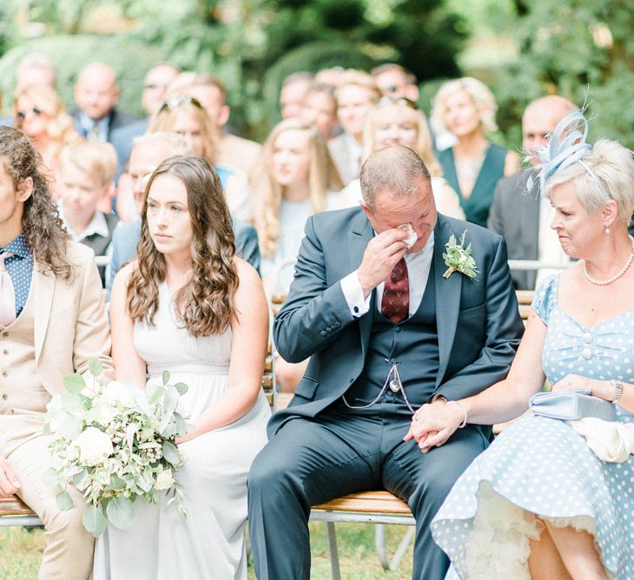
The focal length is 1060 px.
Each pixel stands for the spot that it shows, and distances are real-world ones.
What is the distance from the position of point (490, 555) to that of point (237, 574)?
1.07m

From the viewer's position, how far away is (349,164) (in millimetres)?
8586

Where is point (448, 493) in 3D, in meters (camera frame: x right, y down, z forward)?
(0.47, 0.73, 3.81)

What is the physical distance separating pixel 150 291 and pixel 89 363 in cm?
59

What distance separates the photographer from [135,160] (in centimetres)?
600

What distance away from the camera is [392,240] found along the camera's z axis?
4.03 meters

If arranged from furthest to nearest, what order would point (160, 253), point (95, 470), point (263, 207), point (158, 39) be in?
1. point (158, 39)
2. point (263, 207)
3. point (160, 253)
4. point (95, 470)

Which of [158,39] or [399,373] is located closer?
[399,373]

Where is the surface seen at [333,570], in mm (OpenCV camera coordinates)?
(72, 1195, 4516)

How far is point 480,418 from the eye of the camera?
4121 mm

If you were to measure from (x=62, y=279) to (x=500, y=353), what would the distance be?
1.84 m

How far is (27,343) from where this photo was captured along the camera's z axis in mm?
4418

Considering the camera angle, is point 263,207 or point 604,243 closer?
point 604,243

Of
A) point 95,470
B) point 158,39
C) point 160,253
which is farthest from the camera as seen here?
point 158,39

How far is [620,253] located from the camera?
4.03m

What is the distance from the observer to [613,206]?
3912 mm

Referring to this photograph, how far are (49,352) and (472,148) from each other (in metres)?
4.46

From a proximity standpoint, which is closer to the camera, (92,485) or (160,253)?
(92,485)

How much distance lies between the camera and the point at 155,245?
4559mm

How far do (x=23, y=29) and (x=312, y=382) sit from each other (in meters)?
12.2

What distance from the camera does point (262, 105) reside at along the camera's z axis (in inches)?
599

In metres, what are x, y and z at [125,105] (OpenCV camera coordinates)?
(-2.55, -2.46, 14.13)

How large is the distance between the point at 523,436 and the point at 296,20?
12747mm
